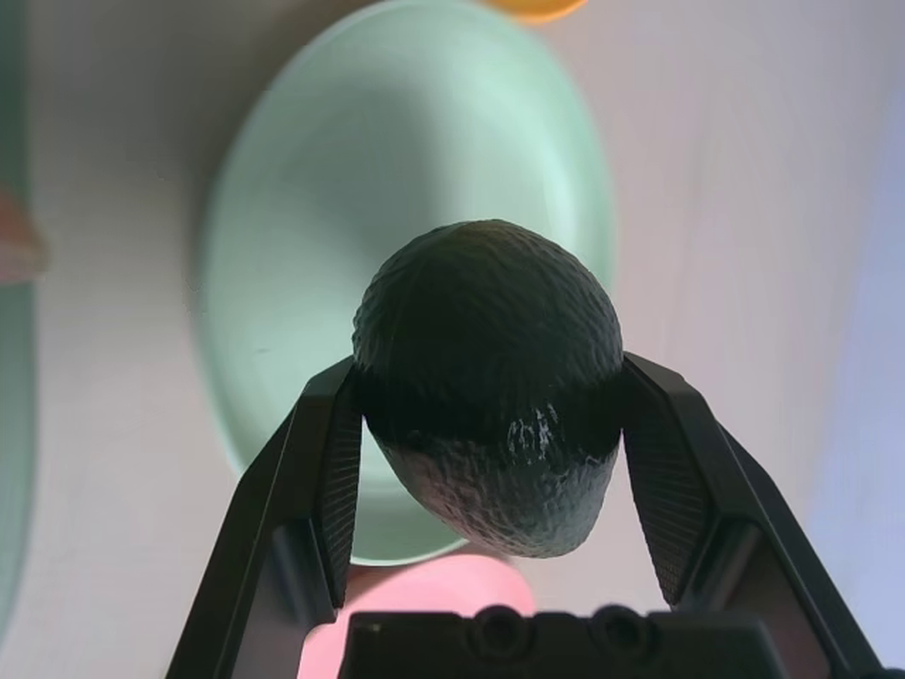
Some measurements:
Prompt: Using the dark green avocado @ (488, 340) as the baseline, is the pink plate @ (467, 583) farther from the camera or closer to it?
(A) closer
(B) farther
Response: (B) farther

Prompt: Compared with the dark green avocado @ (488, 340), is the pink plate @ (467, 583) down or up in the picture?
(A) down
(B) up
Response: (A) down

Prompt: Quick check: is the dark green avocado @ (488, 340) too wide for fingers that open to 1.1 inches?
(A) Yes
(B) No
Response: (A) Yes

